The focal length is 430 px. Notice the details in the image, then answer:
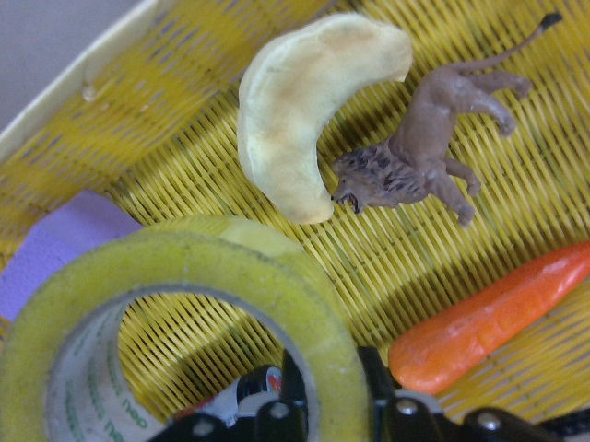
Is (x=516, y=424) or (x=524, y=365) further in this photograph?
(x=524, y=365)

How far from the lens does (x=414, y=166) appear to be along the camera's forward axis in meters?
0.228

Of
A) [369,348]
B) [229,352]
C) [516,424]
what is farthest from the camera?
[229,352]

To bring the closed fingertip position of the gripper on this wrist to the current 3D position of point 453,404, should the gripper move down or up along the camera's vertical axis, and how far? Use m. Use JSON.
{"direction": "down", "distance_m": 0.053}

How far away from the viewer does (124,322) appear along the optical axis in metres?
0.295

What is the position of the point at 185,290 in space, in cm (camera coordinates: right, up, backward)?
(-3.2, -1.9, -12.2)

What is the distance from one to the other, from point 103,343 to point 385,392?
106 mm

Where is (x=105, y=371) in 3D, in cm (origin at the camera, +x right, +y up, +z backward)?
(-7.5, -5.8, -16.7)

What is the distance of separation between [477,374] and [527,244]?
0.279 feet

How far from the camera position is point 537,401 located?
0.771 ft

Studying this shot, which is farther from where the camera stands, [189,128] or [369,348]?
[189,128]

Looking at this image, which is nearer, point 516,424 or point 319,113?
point 516,424

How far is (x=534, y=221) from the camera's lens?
25.9 centimetres

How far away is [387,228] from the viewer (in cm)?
26.7

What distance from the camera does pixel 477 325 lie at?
0.246 m

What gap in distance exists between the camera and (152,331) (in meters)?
0.294

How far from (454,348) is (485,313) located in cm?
2.7

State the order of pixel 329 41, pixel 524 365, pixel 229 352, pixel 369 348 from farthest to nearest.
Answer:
1. pixel 229 352
2. pixel 524 365
3. pixel 329 41
4. pixel 369 348

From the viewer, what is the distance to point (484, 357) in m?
0.248

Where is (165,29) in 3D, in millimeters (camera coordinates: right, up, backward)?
(-62, 92, -203)

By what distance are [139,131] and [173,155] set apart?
2.7 centimetres

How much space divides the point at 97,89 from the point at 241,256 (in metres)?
0.144

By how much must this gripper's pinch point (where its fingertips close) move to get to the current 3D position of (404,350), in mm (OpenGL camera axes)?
(53, -19, -96)

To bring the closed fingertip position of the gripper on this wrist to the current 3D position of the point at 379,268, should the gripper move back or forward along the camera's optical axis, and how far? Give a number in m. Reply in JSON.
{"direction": "forward", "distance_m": 0.112}

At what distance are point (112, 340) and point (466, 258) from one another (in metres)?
0.204

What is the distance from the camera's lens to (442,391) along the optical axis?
0.265 metres

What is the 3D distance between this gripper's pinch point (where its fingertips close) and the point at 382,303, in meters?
0.125
